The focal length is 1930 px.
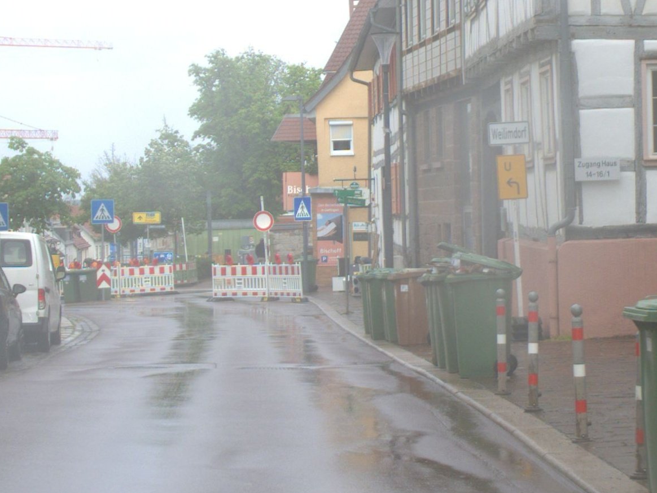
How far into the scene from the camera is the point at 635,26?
26.2 meters

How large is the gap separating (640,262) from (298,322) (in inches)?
1158

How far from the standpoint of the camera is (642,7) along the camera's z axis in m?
26.2

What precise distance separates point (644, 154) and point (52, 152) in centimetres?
4119

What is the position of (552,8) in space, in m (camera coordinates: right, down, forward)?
(3.06, -3.22, 26.47)

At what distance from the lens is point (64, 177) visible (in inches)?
2527

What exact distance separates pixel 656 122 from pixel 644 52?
949 millimetres

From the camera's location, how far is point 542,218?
30264 millimetres

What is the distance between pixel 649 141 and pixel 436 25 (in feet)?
52.1

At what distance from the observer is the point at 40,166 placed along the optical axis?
2527 inches

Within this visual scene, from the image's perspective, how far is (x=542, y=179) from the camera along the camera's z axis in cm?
2731

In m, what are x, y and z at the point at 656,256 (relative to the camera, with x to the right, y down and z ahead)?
(4.39, 0.13, 26.05)

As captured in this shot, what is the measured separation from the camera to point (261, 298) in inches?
2212

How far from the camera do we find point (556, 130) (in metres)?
27.9

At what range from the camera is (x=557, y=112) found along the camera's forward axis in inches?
1104

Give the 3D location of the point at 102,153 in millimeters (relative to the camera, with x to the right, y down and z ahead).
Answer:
(-7153, -2908, 61104)

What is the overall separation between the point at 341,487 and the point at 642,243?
52.8 ft

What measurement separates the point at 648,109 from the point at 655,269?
2.13 m
